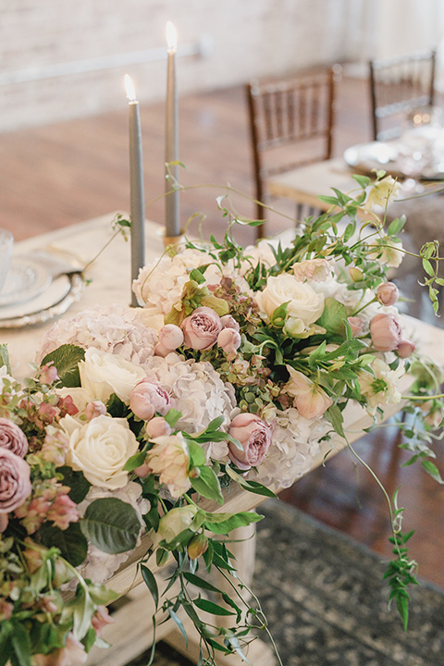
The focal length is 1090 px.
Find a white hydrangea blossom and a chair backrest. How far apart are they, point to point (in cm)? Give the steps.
White hydrangea blossom: at (104, 333), depth ≈ 121.6 cm
Chair backrest: at (290, 123), depth ≈ 316.9 cm
Difference across the image ≈ 69.1 cm
Depth difference = 316.9 − 121.6 = 195.3 cm
Straight-line distance = √(difference across the image² + depth difference²) = √(69.1² + 195.3²) = 207.2 cm
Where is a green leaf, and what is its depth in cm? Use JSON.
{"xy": [111, 525], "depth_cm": 105.6}
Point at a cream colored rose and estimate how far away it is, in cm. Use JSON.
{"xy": [100, 450], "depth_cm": 106.7}
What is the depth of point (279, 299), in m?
1.27
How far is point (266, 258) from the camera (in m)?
1.43
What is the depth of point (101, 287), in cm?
175.7
